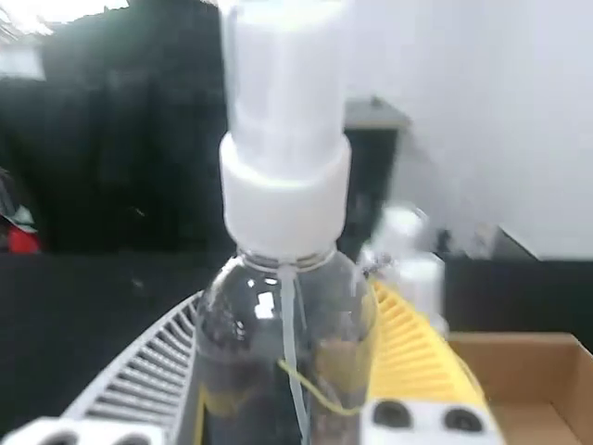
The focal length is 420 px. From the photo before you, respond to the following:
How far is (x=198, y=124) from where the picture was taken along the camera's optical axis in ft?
1.829

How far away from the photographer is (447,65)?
1676 millimetres

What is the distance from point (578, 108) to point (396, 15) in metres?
0.951

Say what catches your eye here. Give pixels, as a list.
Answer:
- clear bottle (283, 352)

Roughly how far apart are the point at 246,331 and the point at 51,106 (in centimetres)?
56.2

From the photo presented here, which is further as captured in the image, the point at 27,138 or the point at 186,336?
the point at 27,138

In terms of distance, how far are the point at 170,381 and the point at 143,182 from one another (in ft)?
1.725

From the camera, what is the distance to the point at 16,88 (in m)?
0.544

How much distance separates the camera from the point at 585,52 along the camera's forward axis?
1021 millimetres

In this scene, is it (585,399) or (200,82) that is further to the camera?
(200,82)

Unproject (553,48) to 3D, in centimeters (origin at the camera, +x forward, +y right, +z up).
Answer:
(114.0, 72.4, 45.5)

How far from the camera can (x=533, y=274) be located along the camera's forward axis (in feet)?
1.503

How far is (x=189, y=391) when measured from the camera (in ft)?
0.293

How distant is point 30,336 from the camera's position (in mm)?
350

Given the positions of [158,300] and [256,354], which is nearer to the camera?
[256,354]

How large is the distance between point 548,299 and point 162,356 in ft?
1.402

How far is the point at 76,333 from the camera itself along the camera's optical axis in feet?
1.163

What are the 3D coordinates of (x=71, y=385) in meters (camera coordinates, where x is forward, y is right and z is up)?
(0.299, -0.151, -0.119)
